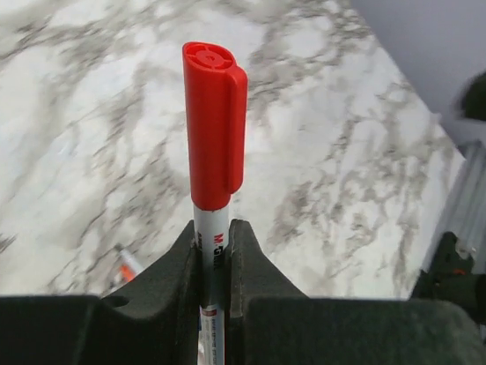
Give me a length estimate for the red cap @ column 216, row 81. Answer in inches. Just the number.
1.6
Can you estimate how wide the red cap @ column 216, row 81 actually is, in inches? Just the number.
0.5
How far from the camera would you say the red cap @ column 216, row 81 is, in inches? Just the number.
3.0
